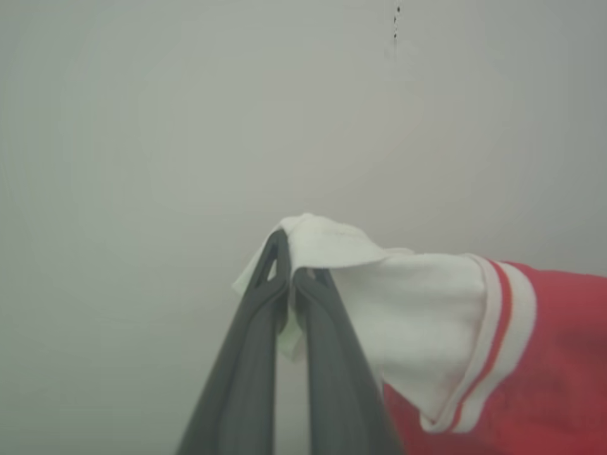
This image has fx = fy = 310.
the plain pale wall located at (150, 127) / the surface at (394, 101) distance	30 cm
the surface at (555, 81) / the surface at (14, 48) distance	66 cm
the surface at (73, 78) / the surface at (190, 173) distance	15 cm
